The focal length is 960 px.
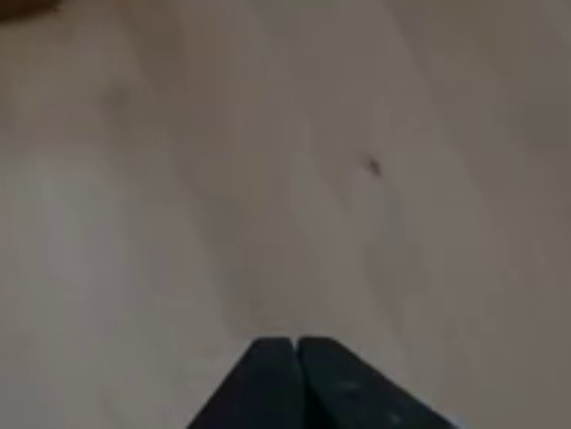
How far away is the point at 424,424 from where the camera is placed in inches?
3.24

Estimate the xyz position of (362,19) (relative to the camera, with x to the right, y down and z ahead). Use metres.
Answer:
(0.025, -0.066, 0.329)

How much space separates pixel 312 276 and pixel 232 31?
0.302ft

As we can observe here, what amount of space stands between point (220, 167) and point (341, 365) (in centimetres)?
21.3

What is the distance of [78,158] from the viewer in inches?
12.10

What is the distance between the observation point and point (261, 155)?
309 millimetres

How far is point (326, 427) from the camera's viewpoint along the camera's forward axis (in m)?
0.082

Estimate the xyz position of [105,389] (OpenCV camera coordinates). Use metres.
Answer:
(-0.054, 0.051, 0.278)

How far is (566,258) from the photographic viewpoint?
29.7 cm

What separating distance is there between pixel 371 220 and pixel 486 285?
40mm

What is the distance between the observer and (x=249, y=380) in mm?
92

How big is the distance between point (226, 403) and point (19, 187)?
233 mm

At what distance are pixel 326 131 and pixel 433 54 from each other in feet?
0.151

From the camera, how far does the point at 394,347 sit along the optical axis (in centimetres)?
28.5

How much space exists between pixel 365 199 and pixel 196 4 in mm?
92

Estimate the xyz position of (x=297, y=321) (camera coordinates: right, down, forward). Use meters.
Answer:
(0.003, 0.032, 0.288)

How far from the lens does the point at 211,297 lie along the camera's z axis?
29.0 centimetres

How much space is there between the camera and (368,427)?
0.081m
